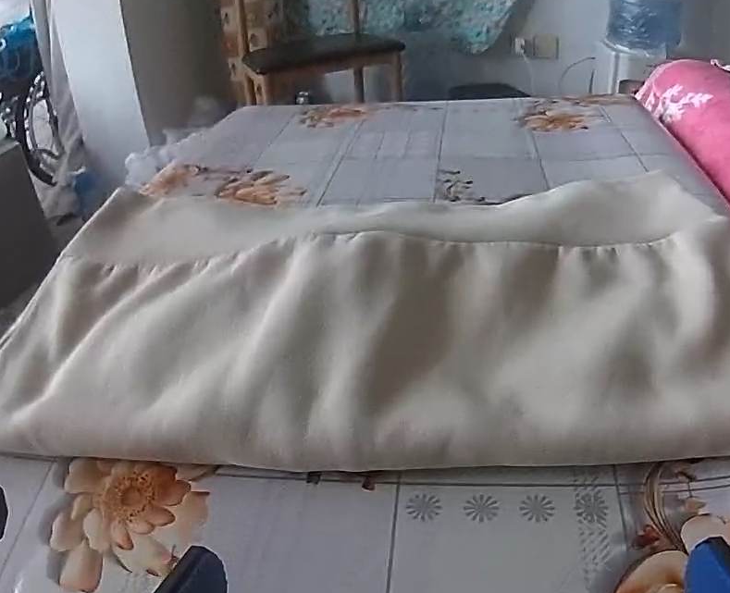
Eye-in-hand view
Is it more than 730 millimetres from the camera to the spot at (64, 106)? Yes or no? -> yes
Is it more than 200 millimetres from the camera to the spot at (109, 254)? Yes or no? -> yes
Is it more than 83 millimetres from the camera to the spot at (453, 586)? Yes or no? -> yes
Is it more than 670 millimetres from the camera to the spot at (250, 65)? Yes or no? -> yes
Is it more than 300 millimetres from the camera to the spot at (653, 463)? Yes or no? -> no
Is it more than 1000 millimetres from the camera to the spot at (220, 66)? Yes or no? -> yes
